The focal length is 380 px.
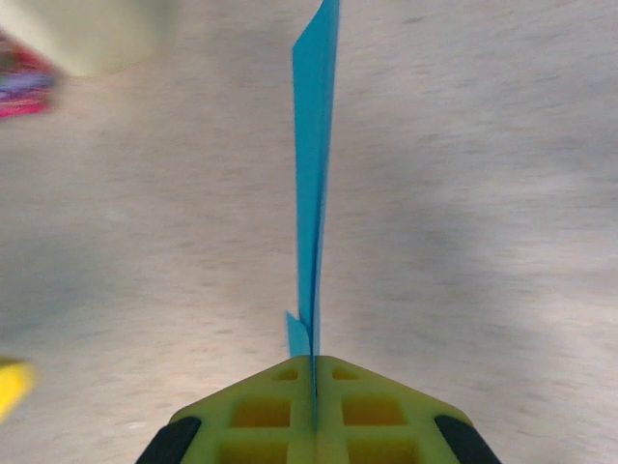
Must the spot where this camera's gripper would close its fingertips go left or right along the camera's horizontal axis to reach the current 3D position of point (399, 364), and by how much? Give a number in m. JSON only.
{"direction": "right", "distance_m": 0.055}

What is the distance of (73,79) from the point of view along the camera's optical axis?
353mm

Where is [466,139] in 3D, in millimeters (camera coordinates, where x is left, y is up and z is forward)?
(-107, 66, 257)

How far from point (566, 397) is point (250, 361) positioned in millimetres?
196

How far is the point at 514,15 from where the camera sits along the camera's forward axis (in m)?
0.265

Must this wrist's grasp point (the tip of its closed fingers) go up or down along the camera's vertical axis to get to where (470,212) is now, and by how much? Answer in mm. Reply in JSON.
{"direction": "up", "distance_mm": 50}

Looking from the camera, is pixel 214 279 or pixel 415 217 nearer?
pixel 415 217

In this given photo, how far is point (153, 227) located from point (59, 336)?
0.389 ft

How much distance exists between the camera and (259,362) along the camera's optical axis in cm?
26.3

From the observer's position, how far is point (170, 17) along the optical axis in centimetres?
33.2

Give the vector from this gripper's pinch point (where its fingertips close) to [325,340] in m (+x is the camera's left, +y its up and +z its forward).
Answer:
(-0.009, -0.036, 0.162)

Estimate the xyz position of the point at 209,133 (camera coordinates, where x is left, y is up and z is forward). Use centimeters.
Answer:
(8.2, 8.3, 30.7)

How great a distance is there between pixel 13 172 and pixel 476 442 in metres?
0.433

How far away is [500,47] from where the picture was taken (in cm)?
26.3

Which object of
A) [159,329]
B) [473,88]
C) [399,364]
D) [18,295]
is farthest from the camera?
[18,295]

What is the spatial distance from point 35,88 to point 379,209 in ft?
1.090

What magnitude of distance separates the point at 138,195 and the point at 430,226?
232 mm

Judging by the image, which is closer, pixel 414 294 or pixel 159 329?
pixel 414 294

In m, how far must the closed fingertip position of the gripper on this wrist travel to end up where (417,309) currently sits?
0.167

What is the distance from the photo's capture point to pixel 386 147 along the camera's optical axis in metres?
0.270

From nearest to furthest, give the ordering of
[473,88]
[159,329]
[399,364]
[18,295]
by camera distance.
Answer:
[399,364]
[473,88]
[159,329]
[18,295]

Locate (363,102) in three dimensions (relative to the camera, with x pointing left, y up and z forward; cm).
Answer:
(-3.9, 9.9, 28.0)

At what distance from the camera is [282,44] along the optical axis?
1.002 ft

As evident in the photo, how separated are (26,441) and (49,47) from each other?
0.319 meters

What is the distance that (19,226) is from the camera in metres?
0.337

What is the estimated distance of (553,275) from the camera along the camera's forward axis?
0.754 ft

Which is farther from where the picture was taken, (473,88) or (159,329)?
(159,329)
